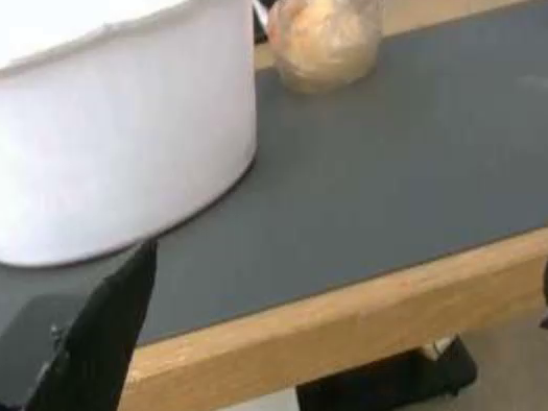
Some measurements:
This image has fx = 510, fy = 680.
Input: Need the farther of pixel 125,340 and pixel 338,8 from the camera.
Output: pixel 338,8
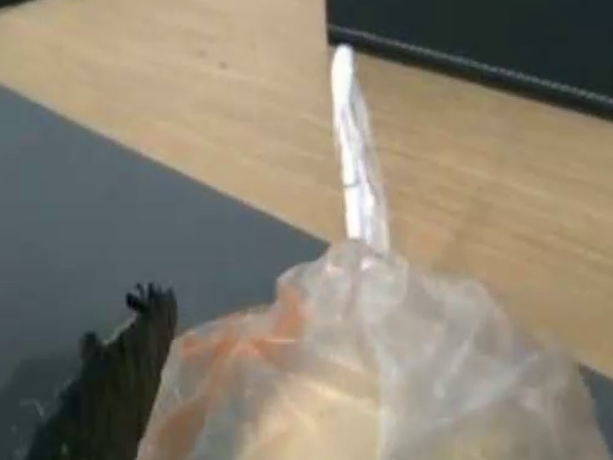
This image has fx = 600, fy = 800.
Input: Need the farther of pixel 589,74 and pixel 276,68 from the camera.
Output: pixel 276,68
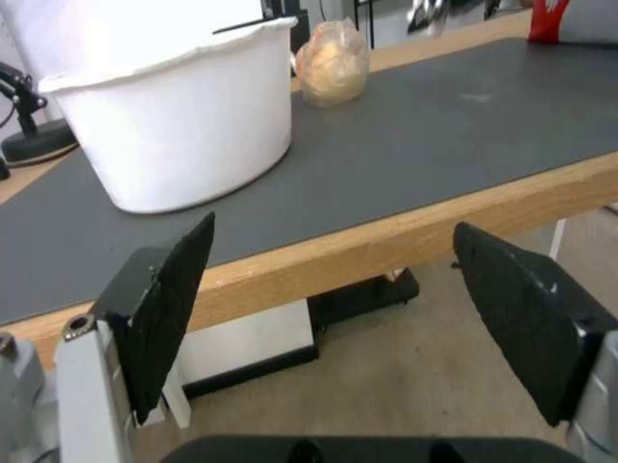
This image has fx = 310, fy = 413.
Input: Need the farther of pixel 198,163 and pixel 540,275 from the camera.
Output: pixel 198,163
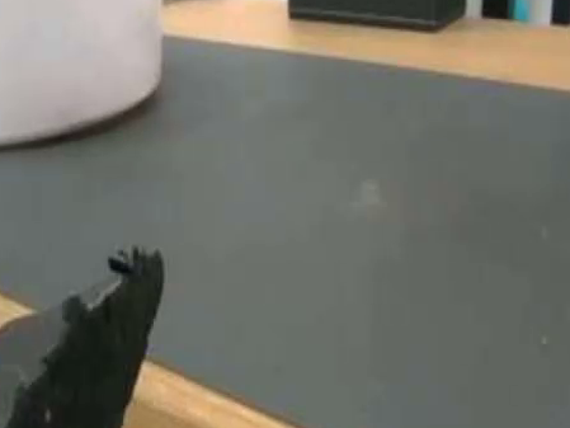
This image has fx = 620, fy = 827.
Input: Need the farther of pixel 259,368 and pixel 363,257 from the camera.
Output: pixel 363,257
